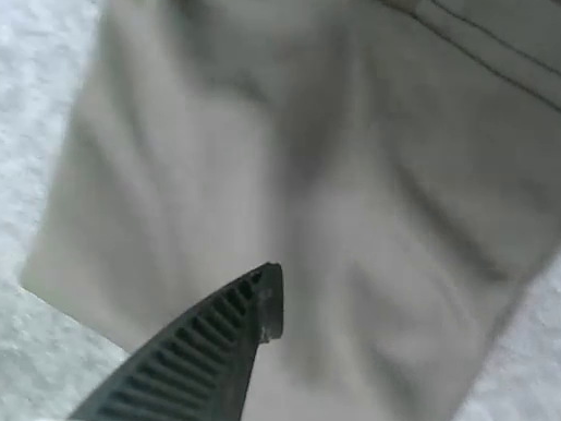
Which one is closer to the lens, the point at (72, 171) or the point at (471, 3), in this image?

the point at (471, 3)

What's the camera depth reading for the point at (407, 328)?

18.2 centimeters

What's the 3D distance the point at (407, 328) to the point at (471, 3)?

11.3 centimeters

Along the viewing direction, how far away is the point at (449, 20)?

15.0 centimeters

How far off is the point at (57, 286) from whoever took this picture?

23.1 centimeters

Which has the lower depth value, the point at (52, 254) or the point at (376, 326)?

the point at (376, 326)

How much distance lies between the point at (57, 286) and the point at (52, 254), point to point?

1.6 centimeters

